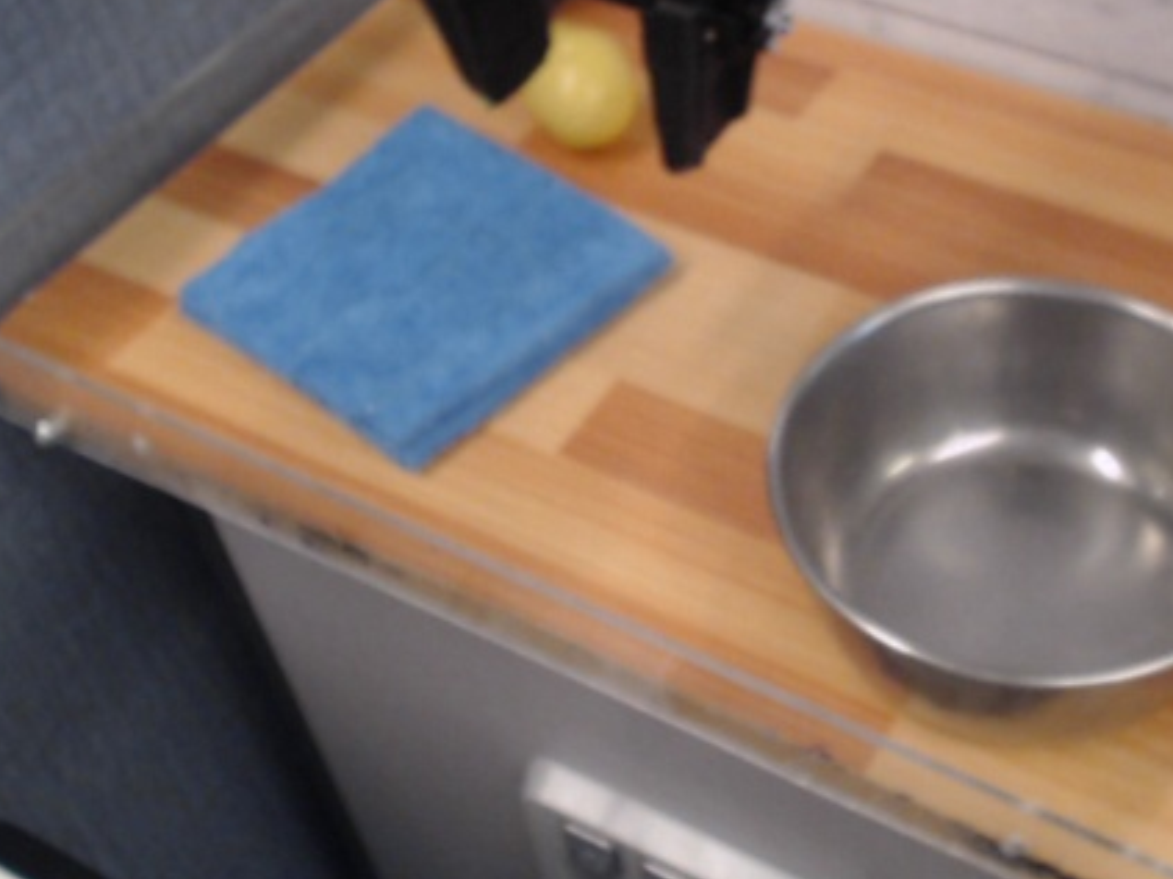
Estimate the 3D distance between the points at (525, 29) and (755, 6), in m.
0.082
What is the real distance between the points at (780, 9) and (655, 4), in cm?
2.7
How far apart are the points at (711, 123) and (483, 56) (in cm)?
6.4
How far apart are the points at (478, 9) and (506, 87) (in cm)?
2.6
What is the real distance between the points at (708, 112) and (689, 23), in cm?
2.6
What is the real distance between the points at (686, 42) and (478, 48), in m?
0.067
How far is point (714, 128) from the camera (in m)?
0.379
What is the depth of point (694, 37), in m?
0.354
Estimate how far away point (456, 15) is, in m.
0.390
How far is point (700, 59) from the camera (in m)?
0.359
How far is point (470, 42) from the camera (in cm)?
39.6
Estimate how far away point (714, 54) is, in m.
0.360
